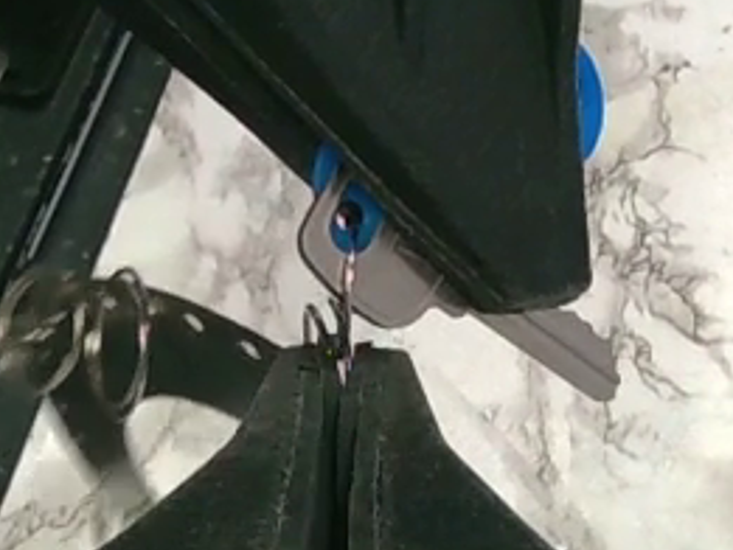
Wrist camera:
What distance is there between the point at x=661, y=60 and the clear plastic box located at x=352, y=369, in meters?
Not in frame.
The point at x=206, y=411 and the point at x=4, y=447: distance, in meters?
0.067 meters.
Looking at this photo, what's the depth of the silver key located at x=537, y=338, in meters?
0.145 meters.
